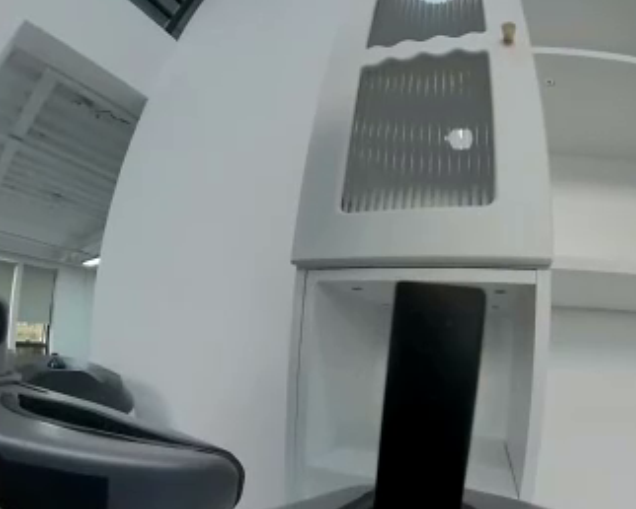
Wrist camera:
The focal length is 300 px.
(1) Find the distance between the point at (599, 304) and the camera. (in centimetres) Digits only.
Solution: 33.3
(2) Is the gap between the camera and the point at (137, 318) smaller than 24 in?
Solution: nope
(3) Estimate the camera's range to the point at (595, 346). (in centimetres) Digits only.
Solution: 35.1
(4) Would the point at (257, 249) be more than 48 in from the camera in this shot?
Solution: nope
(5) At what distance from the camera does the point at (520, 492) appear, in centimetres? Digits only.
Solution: 18.4
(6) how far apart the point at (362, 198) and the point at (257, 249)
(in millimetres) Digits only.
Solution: 484
